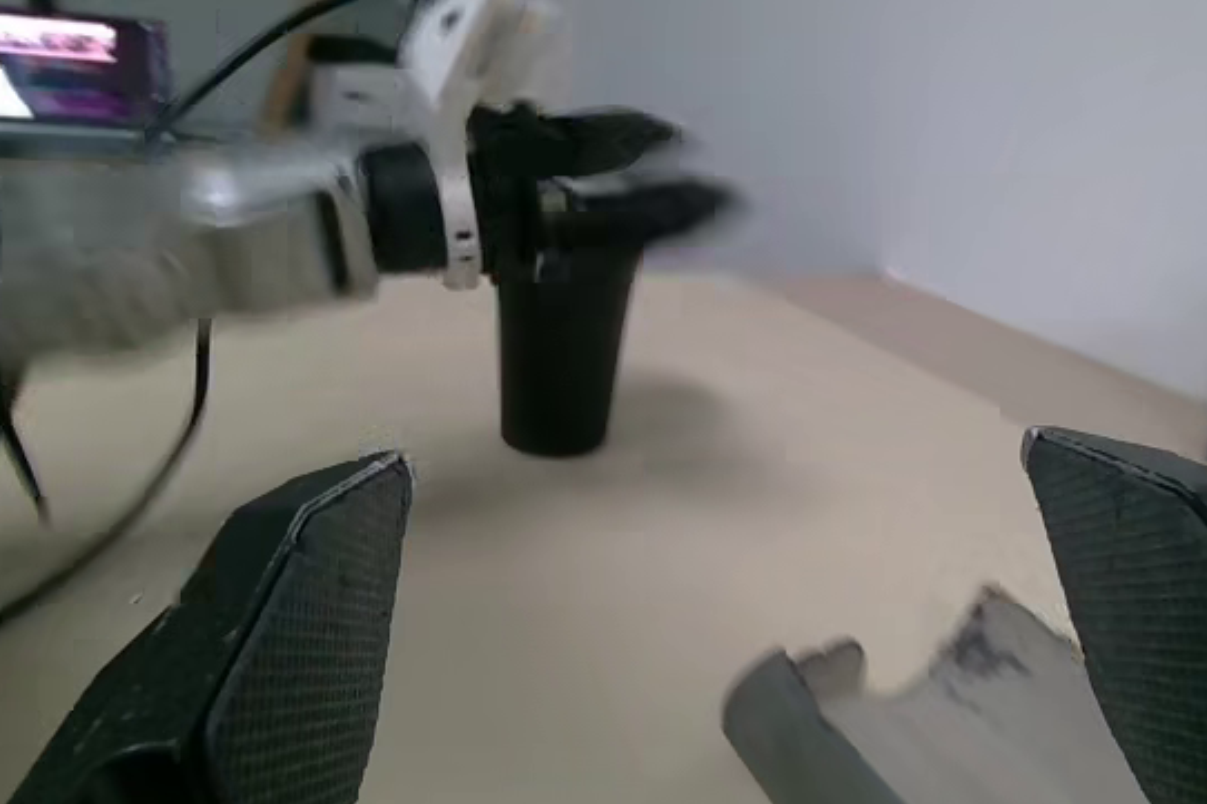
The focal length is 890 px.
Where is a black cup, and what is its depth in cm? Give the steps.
Pixel: (562, 324)
Endpoints: (499, 355), (617, 355)
Size in the image = 617 − 499 = 118 px
Real size ≈ 6.0 cm
Depth = focal length × real size / size in the image = 890 × 6.0 / 118 = 45.3 cm
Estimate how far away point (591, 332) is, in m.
0.433
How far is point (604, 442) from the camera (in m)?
0.488
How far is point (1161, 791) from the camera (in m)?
0.076
